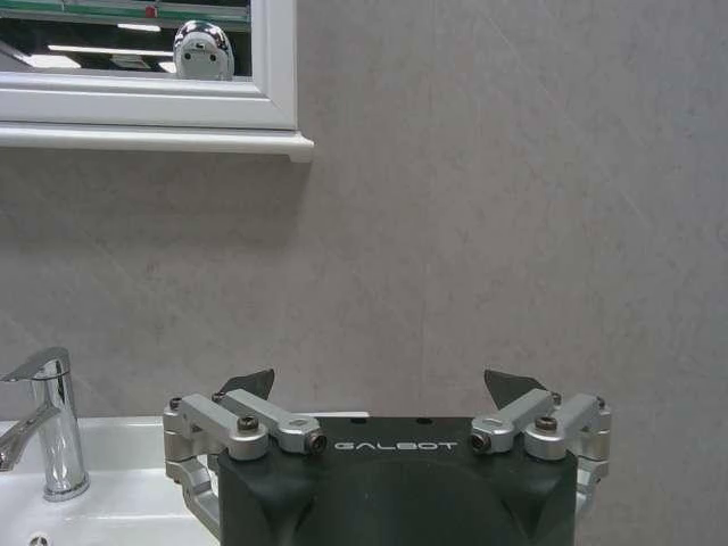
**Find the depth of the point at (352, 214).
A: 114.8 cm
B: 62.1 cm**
B

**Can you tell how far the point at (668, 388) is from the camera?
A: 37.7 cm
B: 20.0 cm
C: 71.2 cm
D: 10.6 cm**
C

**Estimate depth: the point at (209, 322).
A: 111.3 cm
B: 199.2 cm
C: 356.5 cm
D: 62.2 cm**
D

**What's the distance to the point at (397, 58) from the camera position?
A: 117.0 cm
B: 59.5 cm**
B

